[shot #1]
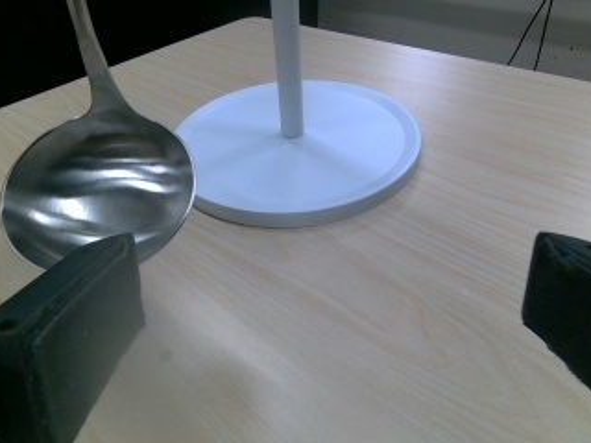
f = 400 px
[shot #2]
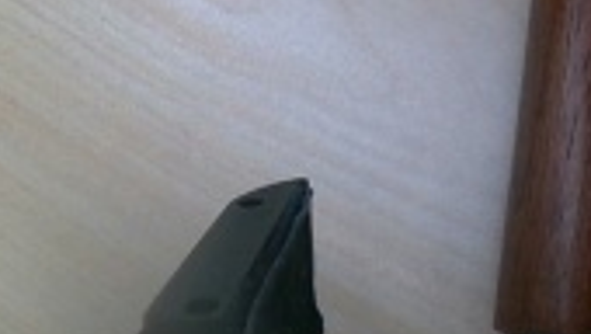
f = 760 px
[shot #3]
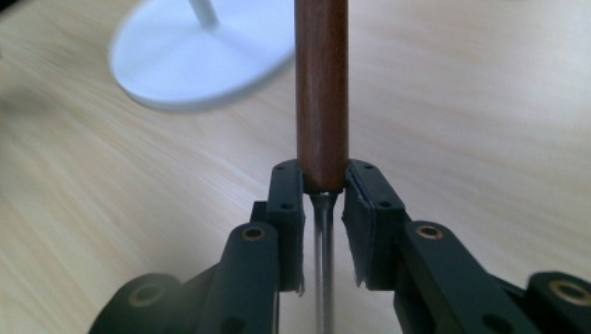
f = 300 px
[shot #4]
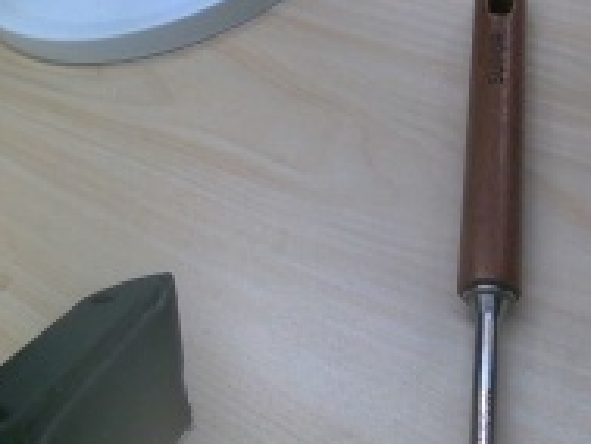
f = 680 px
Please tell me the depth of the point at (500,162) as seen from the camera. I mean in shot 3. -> 19.0 centimetres
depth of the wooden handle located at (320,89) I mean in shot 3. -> 8.2 centimetres
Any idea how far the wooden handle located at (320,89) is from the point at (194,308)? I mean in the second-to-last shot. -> 6.0 centimetres
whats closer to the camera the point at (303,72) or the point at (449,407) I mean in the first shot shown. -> the point at (449,407)
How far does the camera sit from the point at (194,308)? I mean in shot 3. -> 5.9 centimetres
